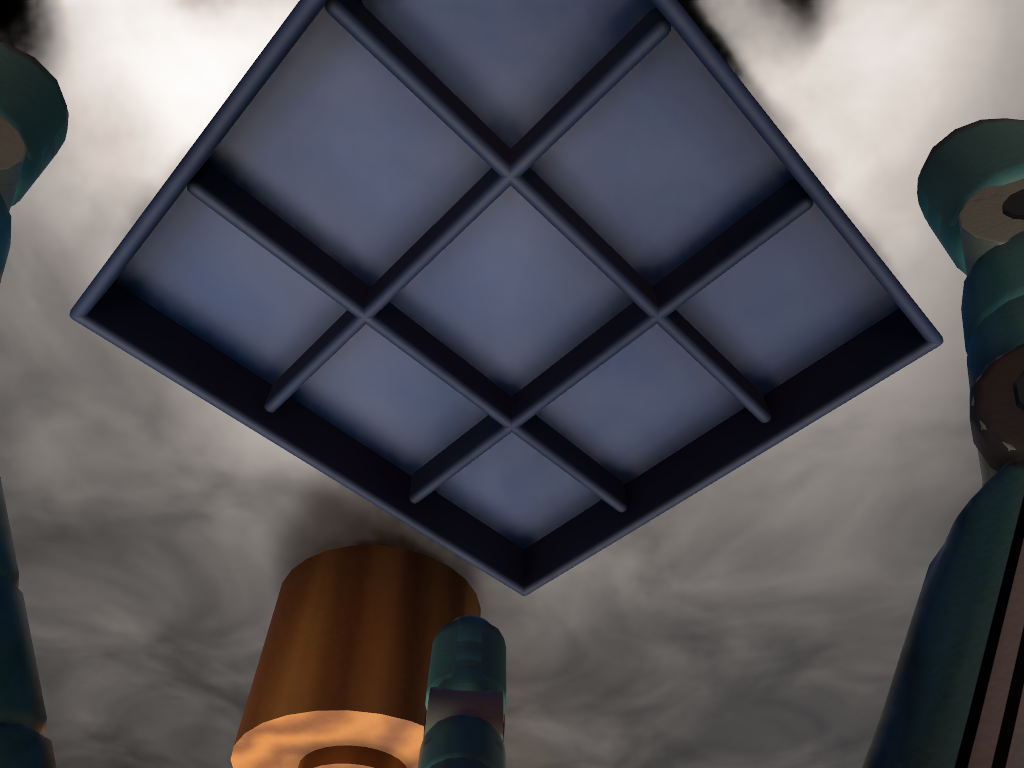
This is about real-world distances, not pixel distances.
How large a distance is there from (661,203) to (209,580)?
0.192 meters

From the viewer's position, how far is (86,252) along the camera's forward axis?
17.4cm

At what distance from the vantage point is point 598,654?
0.277m

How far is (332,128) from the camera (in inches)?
5.91

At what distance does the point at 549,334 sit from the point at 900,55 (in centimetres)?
9.2

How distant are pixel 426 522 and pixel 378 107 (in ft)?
0.354

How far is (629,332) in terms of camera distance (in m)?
0.168

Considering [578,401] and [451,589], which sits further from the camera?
[451,589]

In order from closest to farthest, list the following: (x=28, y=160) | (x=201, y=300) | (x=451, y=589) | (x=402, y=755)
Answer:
1. (x=28, y=160)
2. (x=201, y=300)
3. (x=402, y=755)
4. (x=451, y=589)

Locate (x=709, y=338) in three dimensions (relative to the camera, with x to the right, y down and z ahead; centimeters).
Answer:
(4.8, -1.1, 18.1)

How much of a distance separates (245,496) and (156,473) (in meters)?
0.026

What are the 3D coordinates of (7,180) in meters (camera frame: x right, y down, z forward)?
(-0.060, -0.024, 0.088)

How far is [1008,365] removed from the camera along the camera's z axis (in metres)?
0.073

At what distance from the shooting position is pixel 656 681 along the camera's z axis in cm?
28.8

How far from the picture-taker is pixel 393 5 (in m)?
0.136

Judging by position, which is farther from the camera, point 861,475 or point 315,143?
point 861,475

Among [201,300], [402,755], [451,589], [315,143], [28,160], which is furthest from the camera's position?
[451,589]

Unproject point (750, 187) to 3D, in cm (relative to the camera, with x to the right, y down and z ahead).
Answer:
(5.0, -4.1, 15.7)

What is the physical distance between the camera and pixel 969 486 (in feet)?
0.726

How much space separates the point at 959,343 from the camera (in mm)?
189

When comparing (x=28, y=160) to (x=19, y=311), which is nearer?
(x=28, y=160)

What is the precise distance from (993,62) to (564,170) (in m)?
0.087

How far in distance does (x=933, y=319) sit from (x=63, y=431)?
0.766ft
